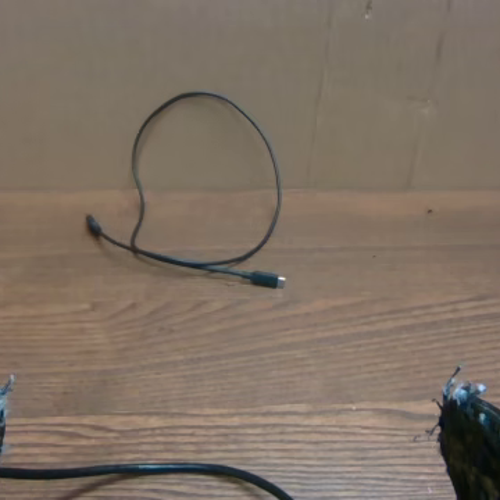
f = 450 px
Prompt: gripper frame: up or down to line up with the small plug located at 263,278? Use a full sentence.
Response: In the end effector's frame, the vertical direction toward the small plug located at 263,278 is down.

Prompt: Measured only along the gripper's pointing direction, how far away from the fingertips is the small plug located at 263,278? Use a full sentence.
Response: Only counting the approach direction, the small plug located at 263,278 is forward of the fingertip plane by 300 mm.

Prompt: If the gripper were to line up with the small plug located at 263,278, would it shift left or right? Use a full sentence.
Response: From the hand's current position, the small plug located at 263,278 is to the right.

